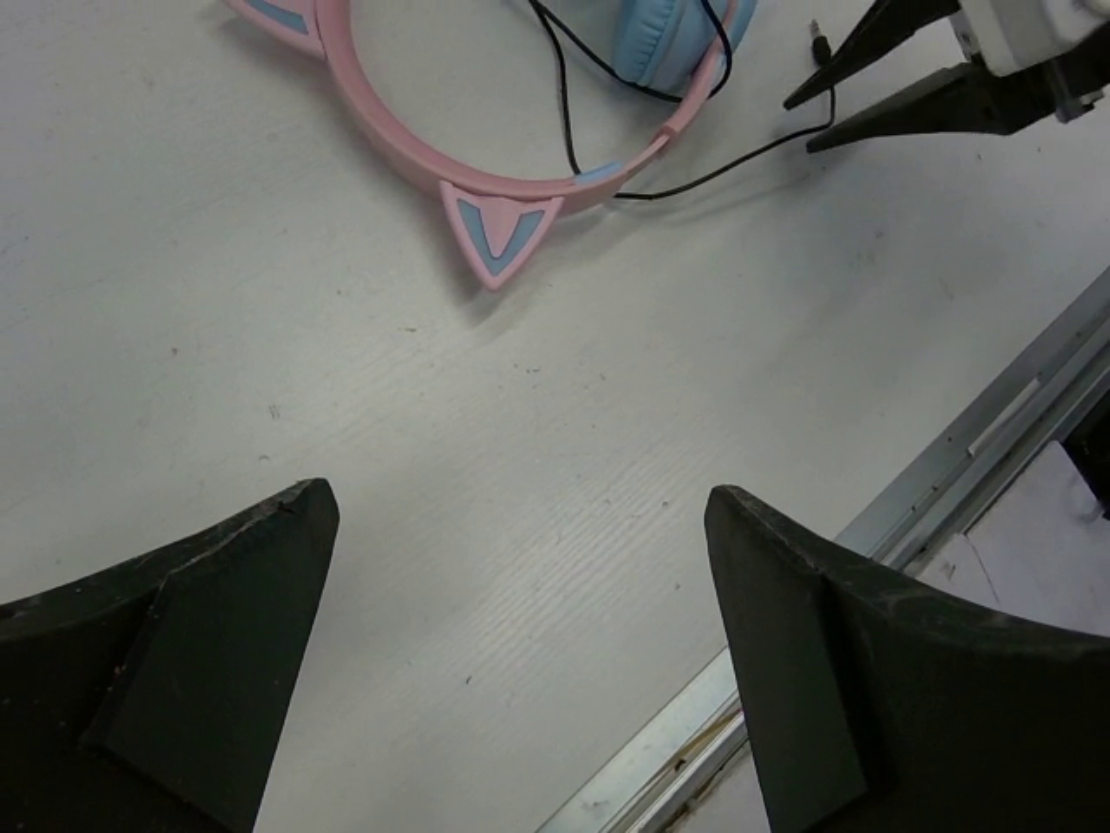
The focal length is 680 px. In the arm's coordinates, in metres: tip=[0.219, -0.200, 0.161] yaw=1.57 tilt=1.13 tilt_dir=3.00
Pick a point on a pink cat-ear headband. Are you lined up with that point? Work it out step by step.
Pink cat-ear headband: at (498, 216)
Where the gripper would land if lowered vertically: (431, 537)
Offset right in the picture ≈ 0.018 m
Offset up in the picture ≈ 0.132 m
Picture right, in the arm's axes = (cos(yaw), sin(yaw)) = (cos(1.57), sin(1.57)) = (0.001, 1.000)
Picture up, in the arm's axes = (-sin(yaw), cos(yaw)) = (-1.000, 0.001)
Move = offset right · picture right + offset up · picture up = 0.018 · (0.001, 1.000) + 0.132 · (-1.000, 0.001) = (-0.132, 0.018) m
Target = tip + move = (0.219, -0.200) + (-0.132, 0.018) = (0.087, -0.182) m
Distance to move = √((-0.132)² + 0.018²) = 0.133 m
Lined up (within 0.02 m)? 0.133 ≥ 0.02, so no
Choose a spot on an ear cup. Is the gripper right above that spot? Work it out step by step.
Ear cup: at (665, 35)
Where the gripper would land if lowered vertically: (431, 537)
Offset right in the picture ≈ 0.087 m
Offset up in the picture ≈ 0.218 m
Picture right, in the arm's axes = (cos(yaw), sin(yaw)) = (cos(1.57), sin(1.57)) = (0.001, 1.000)
Picture up, in the arm's axes = (-sin(yaw), cos(yaw)) = (-1.000, 0.001)
Move = offset right · picture right + offset up · picture up = 0.087 · (0.001, 1.000) + 0.218 · (-1.000, 0.001) = (-0.218, 0.087) m
Target = tip + move = (0.219, -0.200) + (-0.218, 0.087) = (0.001, -0.113) m
Distance to move = √((-0.218)² + 0.087²) = 0.235 m
Lined up (within 0.02 m)? 0.235 ≥ 0.02, so no
